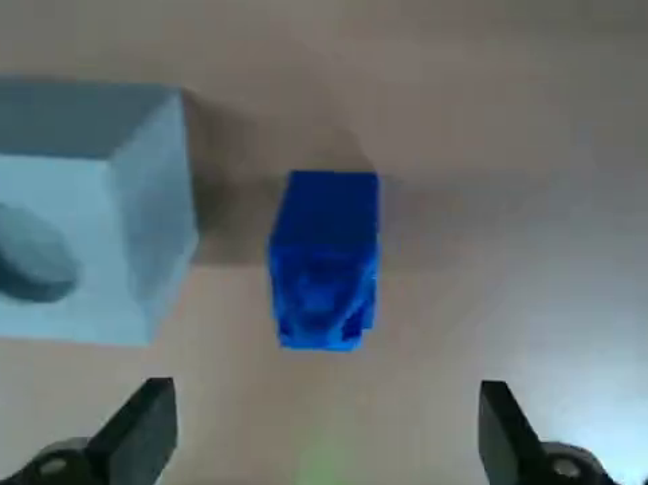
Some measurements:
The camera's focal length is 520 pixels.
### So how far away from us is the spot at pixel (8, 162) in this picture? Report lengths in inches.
Around 7.5 inches.

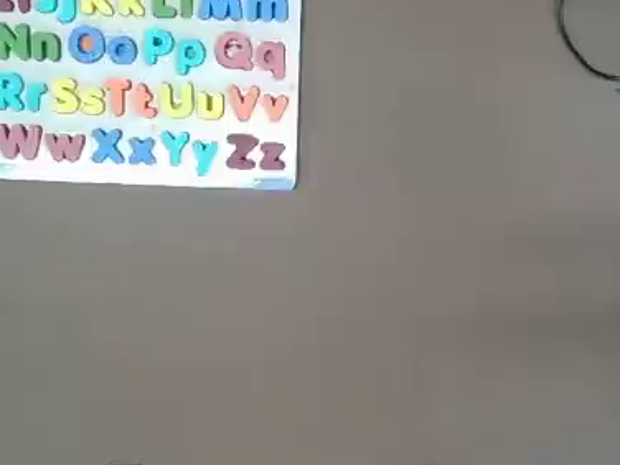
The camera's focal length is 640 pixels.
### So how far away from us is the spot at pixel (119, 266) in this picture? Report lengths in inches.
Around 25.7 inches.

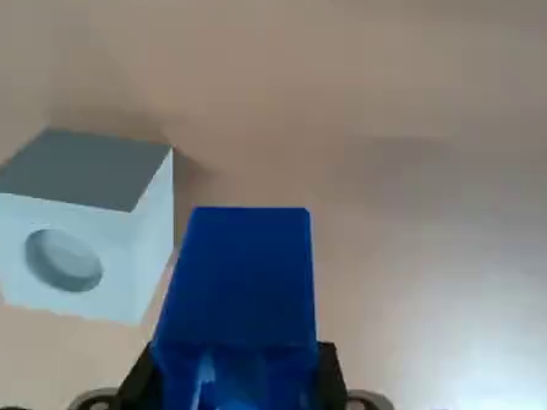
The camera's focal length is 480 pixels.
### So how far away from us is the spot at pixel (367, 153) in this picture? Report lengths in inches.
Around 12.1 inches.

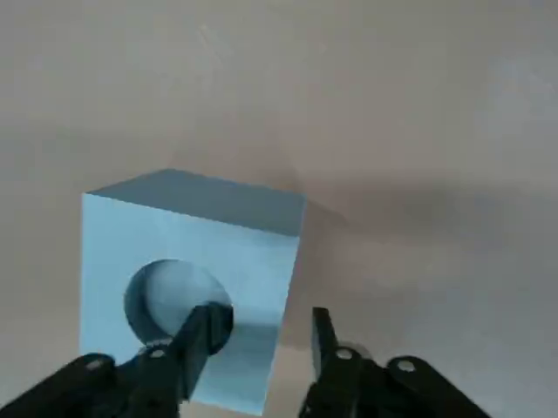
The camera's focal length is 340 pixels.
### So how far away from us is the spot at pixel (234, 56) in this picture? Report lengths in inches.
Around 7.6 inches.

